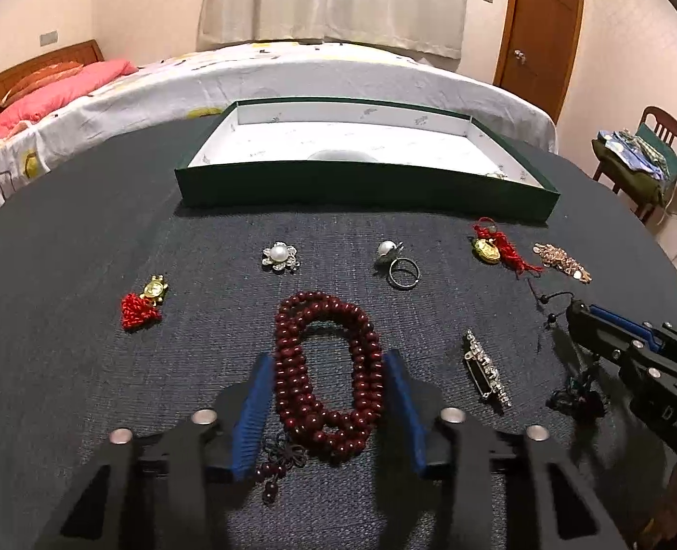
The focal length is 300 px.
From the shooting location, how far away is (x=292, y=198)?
207 millimetres

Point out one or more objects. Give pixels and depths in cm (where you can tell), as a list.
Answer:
- dark round table (60, 277)
- red bead bracelet (328, 378)
- red tassel (141, 303): 12.9 cm

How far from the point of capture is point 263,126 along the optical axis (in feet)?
1.096

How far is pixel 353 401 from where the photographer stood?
4.60 inches

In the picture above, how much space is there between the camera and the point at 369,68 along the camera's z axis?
0.471 metres

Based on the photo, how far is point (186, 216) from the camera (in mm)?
198

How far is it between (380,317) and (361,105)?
1.019 feet

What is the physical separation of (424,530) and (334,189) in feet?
0.676

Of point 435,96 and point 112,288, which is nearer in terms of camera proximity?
point 112,288

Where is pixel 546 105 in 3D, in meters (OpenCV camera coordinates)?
(1.770, -1.449, 1.722)

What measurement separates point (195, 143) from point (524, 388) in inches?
11.72

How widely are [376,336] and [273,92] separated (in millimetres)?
530

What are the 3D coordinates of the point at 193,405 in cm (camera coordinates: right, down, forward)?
(-6.2, 5.6, 10.8)

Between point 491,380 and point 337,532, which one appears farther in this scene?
point 491,380

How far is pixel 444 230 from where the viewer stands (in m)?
0.205

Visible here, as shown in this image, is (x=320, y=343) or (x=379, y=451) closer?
(x=379, y=451)

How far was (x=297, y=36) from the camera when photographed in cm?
132.9

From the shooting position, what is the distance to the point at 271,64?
17.84 inches
